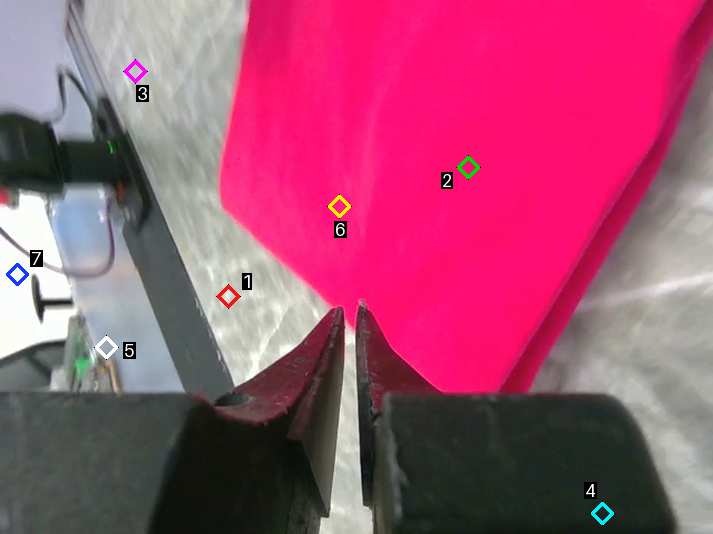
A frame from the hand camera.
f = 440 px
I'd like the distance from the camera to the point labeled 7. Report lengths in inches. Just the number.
80.9
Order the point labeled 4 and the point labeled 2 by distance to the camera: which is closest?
point labeled 4
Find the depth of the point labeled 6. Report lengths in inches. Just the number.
9.4
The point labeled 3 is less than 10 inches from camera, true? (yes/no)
no
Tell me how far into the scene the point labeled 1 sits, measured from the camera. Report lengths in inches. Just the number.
16.4
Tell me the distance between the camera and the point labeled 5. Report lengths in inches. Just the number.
31.3
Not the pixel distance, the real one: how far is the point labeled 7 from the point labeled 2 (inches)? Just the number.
99.5
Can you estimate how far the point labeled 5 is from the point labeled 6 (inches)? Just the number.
29.4
